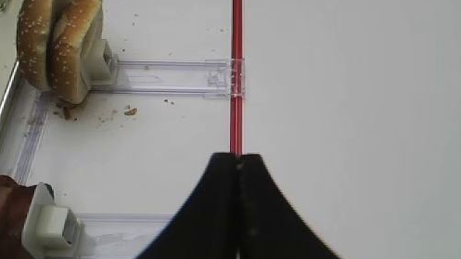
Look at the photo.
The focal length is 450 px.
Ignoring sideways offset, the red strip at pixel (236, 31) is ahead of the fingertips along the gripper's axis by 27.6 cm.
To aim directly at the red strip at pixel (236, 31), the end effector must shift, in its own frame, down.
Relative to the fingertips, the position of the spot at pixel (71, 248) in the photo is lower.
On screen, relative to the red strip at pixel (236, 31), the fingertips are lower.
